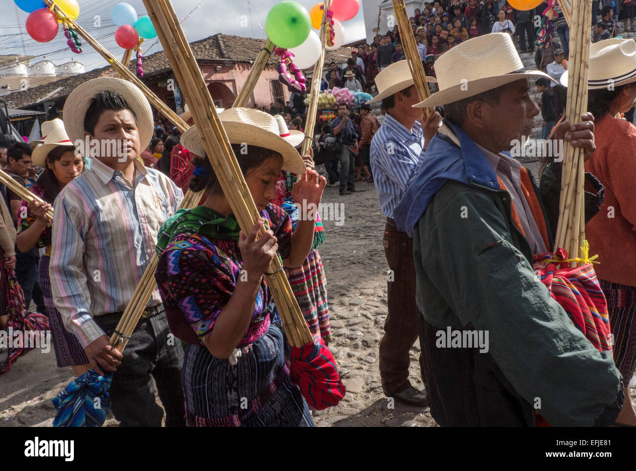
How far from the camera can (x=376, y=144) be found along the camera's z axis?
331 centimetres

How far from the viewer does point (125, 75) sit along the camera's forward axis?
295 centimetres

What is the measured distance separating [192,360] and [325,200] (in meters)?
9.83

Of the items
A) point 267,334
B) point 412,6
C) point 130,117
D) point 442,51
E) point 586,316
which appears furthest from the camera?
point 412,6

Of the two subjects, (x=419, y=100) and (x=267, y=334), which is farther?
(x=419, y=100)

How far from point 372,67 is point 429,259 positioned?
722 inches

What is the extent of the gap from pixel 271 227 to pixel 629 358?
2.05 meters

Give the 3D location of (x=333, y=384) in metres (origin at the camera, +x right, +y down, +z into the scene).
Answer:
(0.05, 0.51, 1.63)

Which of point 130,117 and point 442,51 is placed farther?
point 442,51

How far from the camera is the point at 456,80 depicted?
1795 mm

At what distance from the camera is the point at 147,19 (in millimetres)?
3871

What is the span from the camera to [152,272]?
89.4 inches

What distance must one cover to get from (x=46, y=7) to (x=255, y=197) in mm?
2686

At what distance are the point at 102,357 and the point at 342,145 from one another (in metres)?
10.4

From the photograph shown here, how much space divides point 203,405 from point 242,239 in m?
0.68

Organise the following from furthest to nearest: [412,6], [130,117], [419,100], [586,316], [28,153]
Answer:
[412,6] → [28,153] → [419,100] → [130,117] → [586,316]

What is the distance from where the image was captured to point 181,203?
2.49m

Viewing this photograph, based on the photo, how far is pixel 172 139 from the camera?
8570 mm

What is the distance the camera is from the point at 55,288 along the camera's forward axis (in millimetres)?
2238

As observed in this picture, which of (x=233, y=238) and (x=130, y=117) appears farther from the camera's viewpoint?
(x=130, y=117)

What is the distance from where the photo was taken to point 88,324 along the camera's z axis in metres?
2.21

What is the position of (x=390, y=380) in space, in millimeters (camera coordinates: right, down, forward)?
(505, 1005, 3324)

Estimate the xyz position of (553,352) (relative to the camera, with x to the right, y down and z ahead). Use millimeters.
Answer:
(636, 317, 1292)
